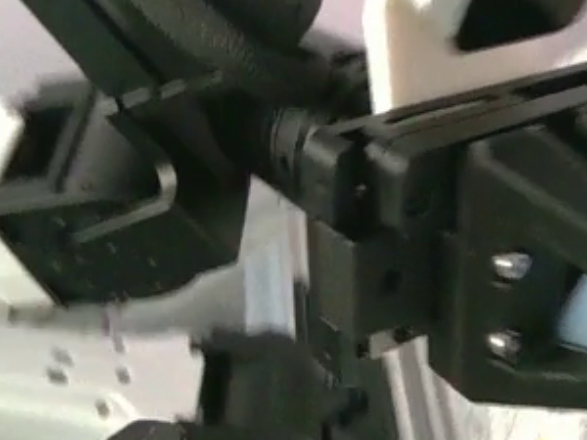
Could you estimate how far the spot at pixel (87, 347) is from the camera (inches)? Leave out the unit.
Answer: 16.9
Checking: how far is the spot at pixel (180, 214) from my camera right now (inches)? Leave out the unit.
Answer: 10.6
The spot at pixel (180, 214) to the spot at pixel (200, 173), how far (inches)? Leave out the unit.
Answer: 0.6
Check: the spot at pixel (378, 87) nearer than 19 inches to camera?
Answer: Yep
How far is the spot at pixel (484, 309) from where the picture was taken (inches)? Leave out the unit.
Answer: 7.6
Say the depth of the spot at pixel (394, 268). In inches, please. Leave out the unit.
Answer: 7.7
From the camera, how far is the spot at pixel (8, 435) (inches)? Leave out the unit.
Answer: 16.5
Let me know the depth of the spot at pixel (200, 173). In inches, please. Leave out the unit.
Answer: 10.9
